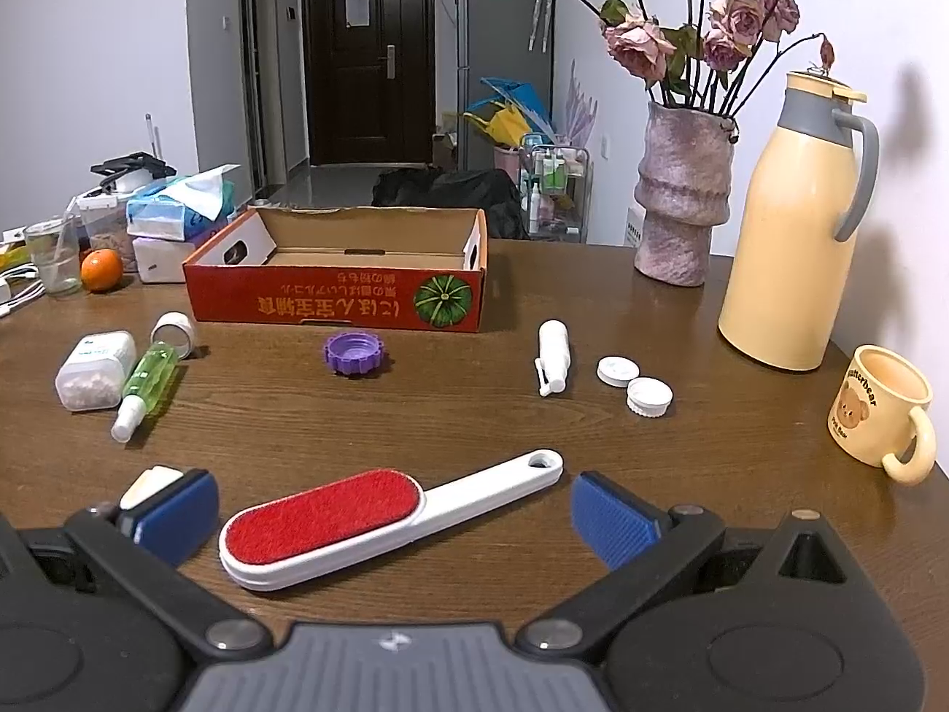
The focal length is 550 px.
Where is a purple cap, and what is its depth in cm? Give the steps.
Location: (356, 354)
Endpoints: (324, 356), (385, 352)
Size in pixels = sqrt((385 - 324)**2 + (356 - 352)**2) = 61 px
Physical size ~ 5.7 cm
Distance from the camera = focal length * physical size / size in pixels = 550 * 5.7 / 61 = 51.4 cm
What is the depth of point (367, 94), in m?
4.63
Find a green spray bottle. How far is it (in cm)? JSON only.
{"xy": [148, 387], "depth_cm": 45.5}
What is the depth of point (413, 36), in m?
4.34
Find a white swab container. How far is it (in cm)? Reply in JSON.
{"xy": [95, 370], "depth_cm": 45.2}
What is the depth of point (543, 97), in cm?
292.9
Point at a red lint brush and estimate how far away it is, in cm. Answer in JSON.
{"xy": [374, 525], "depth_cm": 31.5}
